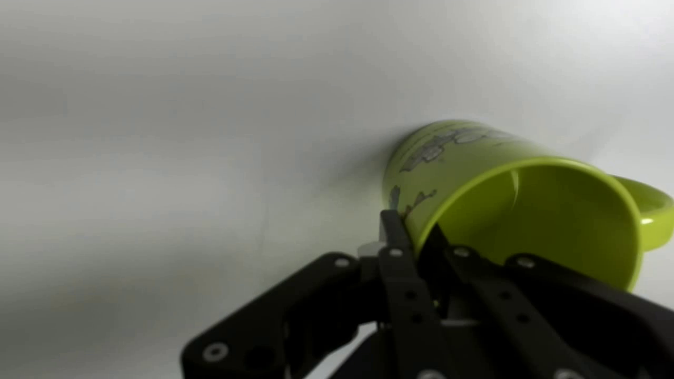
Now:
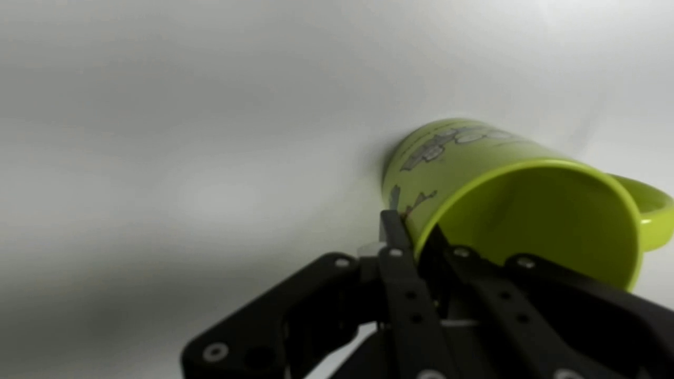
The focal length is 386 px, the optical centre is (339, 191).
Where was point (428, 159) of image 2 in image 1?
moved
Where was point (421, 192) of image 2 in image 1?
moved
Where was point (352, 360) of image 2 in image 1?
on the gripper
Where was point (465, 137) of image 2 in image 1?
moved
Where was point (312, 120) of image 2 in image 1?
out of view
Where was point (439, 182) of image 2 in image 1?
moved
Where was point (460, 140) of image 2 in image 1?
moved
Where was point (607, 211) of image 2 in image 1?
moved
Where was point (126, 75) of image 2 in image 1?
out of view
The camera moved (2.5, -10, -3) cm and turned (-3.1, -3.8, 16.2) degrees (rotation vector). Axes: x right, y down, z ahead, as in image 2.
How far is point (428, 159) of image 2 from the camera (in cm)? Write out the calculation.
Match in image 1: it moved, so can't triangulate
Estimated depth ≈ 17.0 cm
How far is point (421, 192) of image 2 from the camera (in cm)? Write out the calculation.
Match in image 1: it moved, so can't triangulate
Estimated depth ≈ 15.3 cm
